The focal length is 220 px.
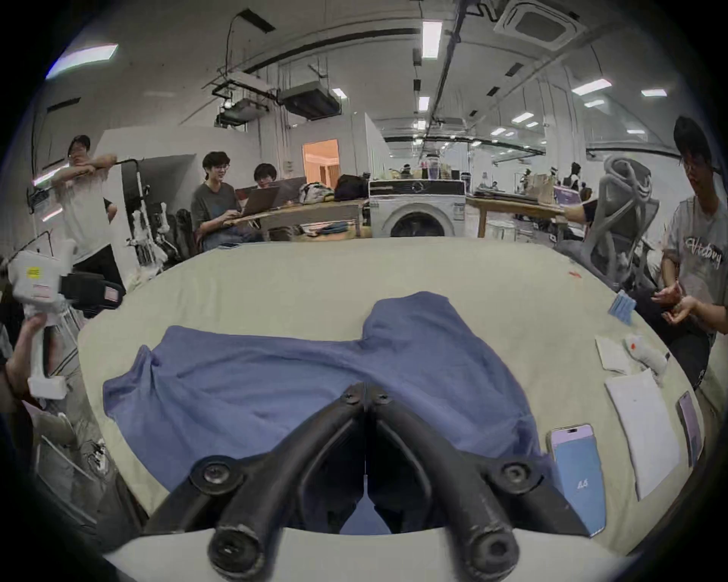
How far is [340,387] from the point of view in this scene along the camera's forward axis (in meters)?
0.25

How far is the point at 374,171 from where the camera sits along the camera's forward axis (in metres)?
5.95

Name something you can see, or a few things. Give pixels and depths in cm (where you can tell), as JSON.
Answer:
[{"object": "blue short-sleeved shirt", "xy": [299, 377], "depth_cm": 26.4}, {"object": "blue screen", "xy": [577, 468]}]

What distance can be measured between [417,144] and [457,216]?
23.875 feet

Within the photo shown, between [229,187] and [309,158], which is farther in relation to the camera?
[309,158]

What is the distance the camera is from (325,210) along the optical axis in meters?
1.21

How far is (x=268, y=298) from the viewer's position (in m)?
0.51

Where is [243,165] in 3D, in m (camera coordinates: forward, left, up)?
(4.584, 3.240, 3.413)

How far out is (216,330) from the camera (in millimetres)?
389

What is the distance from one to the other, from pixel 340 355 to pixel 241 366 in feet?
0.50

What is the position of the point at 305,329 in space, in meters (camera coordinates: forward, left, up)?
(0.387, 0.109, -0.071)

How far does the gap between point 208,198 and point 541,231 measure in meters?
5.40

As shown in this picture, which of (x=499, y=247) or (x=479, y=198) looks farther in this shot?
(x=479, y=198)

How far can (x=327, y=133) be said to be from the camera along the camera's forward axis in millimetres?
4992

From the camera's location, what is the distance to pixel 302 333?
376mm

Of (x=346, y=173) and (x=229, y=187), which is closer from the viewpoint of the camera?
(x=229, y=187)

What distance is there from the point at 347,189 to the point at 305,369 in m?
1.22

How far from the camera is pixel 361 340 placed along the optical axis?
0.33m
